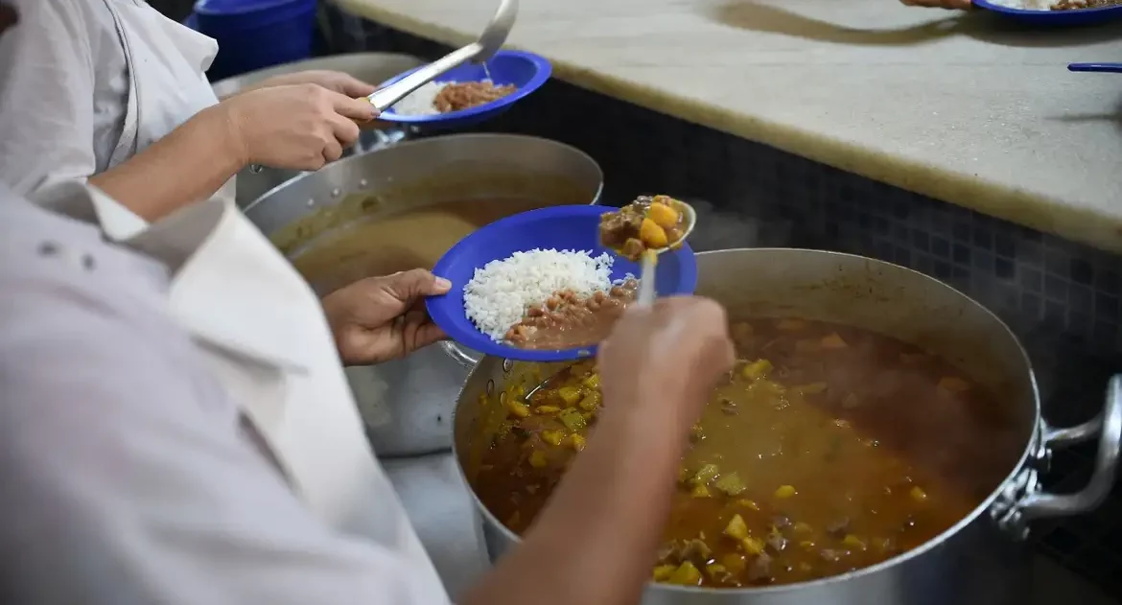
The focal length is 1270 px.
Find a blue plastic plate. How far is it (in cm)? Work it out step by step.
Position in the image: (528, 239)
Edges: (426, 302), (688, 245)
Span in pixels = √((688 - 426)² + (302 - 245)²) = 268 px
True span ≈ 24.6 cm
Depth = focal length · true span / span in pixels = 1270 · 24.6 / 268 = 116.6 cm
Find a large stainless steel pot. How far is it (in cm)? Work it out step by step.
Position in the image: (400, 189)
Edges: (376, 452), (460, 135)
Span in pixels = √((460 - 376)² + (452 - 135)²) = 328 px
True span ≈ 35.5 cm
Depth = focal length · true span / span in pixels = 1270 · 35.5 / 328 = 137.5 cm
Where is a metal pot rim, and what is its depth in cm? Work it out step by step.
Position in the image: (430, 143)
Edges: (242, 210), (592, 156)
Span in pixels = √((592 - 242)² + (210 - 156)²) = 354 px
True span ≈ 38.7 cm
Depth = focal length · true span / span in pixels = 1270 · 38.7 / 354 = 138.8 cm
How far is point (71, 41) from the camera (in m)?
1.07
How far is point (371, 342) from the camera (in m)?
1.09
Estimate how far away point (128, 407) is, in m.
0.63
